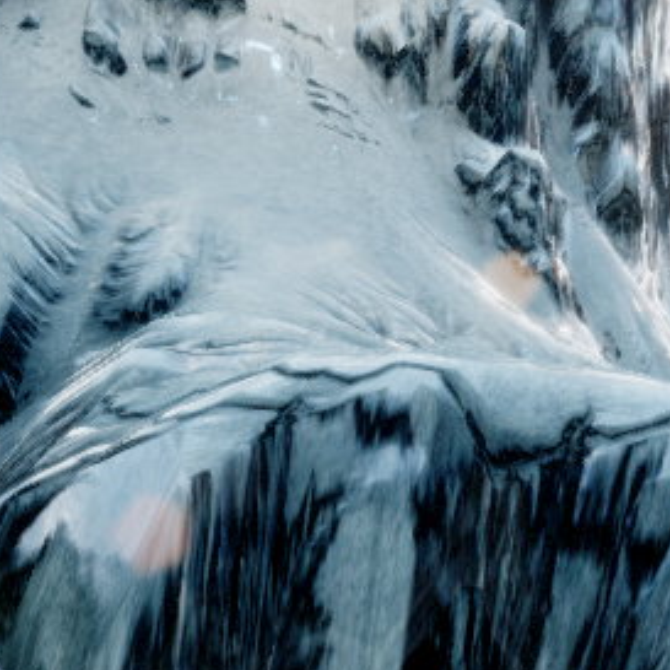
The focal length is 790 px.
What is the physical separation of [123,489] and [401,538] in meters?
0.46

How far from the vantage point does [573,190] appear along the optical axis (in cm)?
629

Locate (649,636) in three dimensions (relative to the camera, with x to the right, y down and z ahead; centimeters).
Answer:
(57, 55, 136)

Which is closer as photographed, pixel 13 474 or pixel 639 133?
pixel 13 474

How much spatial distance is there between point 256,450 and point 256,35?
425 cm

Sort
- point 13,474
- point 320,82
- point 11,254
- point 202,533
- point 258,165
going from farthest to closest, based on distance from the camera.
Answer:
point 320,82
point 258,165
point 11,254
point 13,474
point 202,533

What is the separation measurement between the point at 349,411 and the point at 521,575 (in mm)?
432

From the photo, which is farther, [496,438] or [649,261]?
[649,261]

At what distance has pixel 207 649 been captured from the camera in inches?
45.9

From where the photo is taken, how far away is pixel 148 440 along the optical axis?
1297 millimetres

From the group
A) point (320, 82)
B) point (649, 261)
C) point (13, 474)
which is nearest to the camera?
point (13, 474)

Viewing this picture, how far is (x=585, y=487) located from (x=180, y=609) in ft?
2.39

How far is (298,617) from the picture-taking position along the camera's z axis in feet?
4.19

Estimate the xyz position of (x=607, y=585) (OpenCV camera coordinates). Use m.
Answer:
(0.49, 0.45, 1.37)

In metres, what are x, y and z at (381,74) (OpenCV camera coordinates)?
(0.32, -1.71, 5.37)

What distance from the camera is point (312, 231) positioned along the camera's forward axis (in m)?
3.60

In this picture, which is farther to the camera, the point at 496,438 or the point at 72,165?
the point at 72,165

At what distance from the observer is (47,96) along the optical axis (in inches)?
153

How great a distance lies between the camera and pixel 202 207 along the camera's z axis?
350 cm

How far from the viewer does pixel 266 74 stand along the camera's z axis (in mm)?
4766

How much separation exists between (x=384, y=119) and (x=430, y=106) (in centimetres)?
51

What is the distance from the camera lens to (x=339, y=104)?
192 inches

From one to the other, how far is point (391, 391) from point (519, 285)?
328 centimetres
